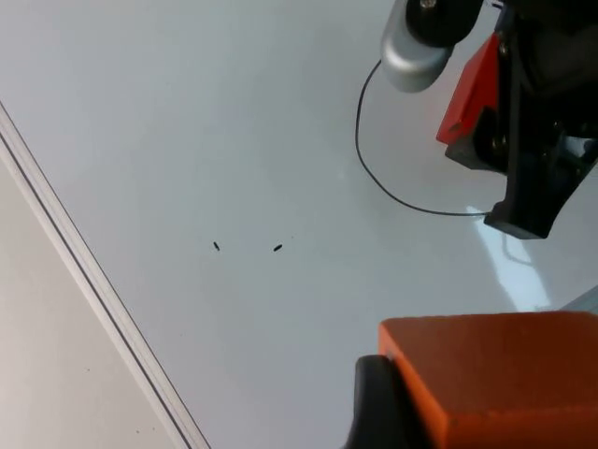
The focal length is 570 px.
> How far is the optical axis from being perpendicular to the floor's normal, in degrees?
About 86°.
